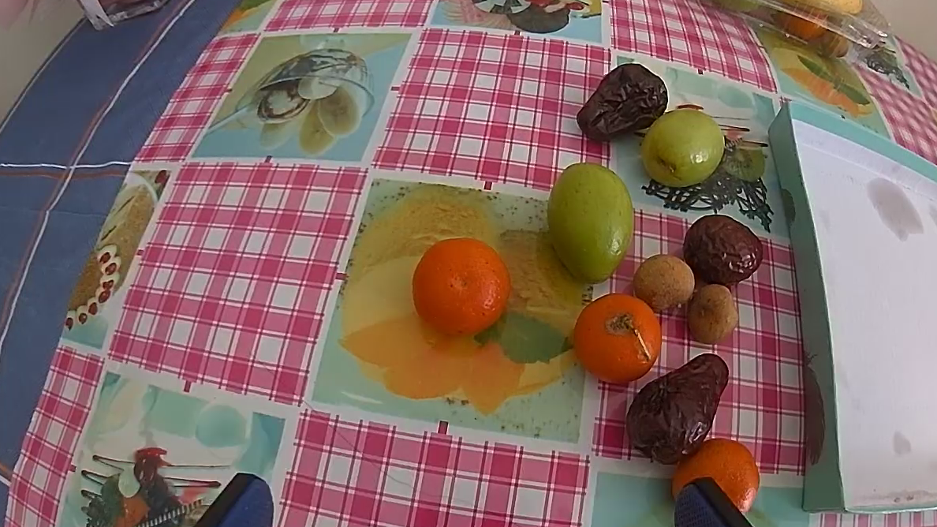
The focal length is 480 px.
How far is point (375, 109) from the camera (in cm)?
25.0
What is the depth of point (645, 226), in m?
0.225
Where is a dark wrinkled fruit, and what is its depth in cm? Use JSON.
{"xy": [676, 409], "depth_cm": 16.7}
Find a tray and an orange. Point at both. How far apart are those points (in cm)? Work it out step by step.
Tray: pixel (820, 348), depth ≈ 17.9 cm
Orange: pixel (461, 285), depth ≈ 18.2 cm
Difference in the image plane ≈ 16.5 cm
Depth difference = 18.2 - 17.9 = 0.3 cm
Straight-line distance = sqrt(difference in the image plane^2 + depth difference^2) = sqrt(16.5^2 + 0.3^2) = 16.5 cm
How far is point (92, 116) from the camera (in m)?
0.266
